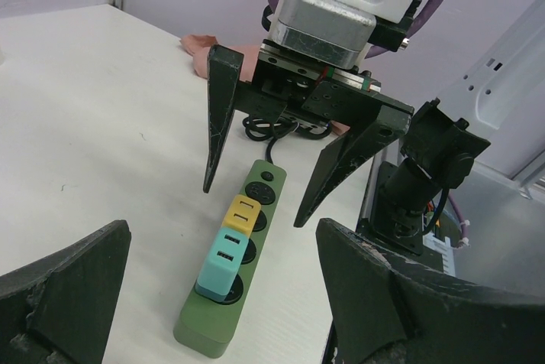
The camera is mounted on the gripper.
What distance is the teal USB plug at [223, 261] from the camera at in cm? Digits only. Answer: 24.2
